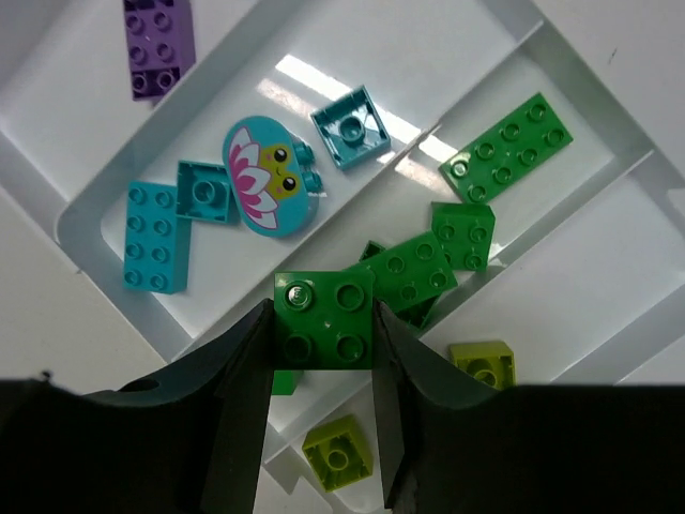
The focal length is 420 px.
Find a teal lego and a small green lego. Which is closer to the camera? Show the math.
Teal lego: at (157, 236), depth ≈ 24.2 cm
Small green lego: at (462, 227), depth ≈ 21.5 cm
Depths: 21.5 < 24.2
Closer to the camera: small green lego
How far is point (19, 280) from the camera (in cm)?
28.5
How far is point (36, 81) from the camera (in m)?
0.261
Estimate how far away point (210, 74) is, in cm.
22.6
